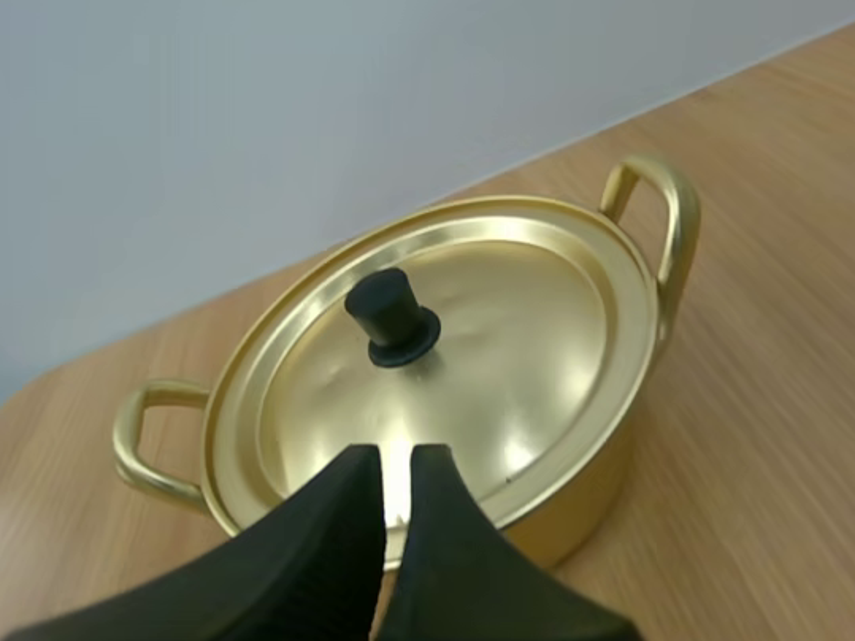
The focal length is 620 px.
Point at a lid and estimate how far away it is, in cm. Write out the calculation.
Position in the image: (502, 346)
Edges: (207, 496), (649, 274)
Size in the image = sqrt((649 - 207)^2 + (496 - 274)^2) = 495 px
Actual size ≈ 15.9 cm
Depth = focal length * actual size / size in the image = 620 * 15.9 / 495 = 19.9 cm
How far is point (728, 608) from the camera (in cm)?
18.8
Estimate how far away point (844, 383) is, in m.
0.228
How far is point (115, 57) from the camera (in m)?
0.345
